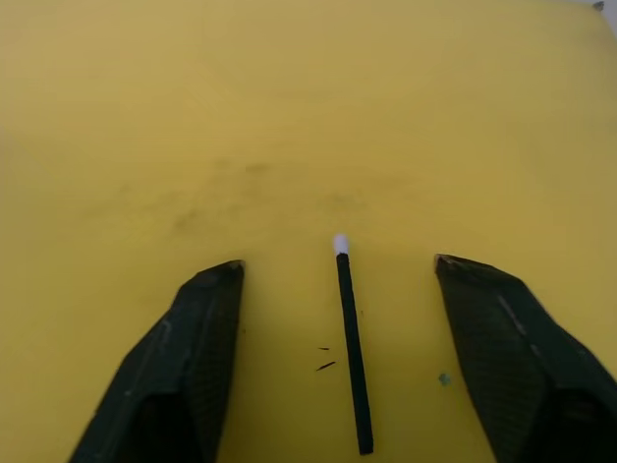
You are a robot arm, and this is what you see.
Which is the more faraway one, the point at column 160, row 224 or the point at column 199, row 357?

The point at column 160, row 224.

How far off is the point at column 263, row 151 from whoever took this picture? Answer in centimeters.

12.7 cm.

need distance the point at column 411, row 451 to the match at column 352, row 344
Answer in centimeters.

2.5 cm.

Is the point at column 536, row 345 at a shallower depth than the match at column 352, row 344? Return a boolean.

True

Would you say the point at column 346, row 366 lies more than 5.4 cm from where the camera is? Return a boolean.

True

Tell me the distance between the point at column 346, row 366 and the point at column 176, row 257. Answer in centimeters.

5.1 cm.

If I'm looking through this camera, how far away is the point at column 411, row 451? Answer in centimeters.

7.7 cm.

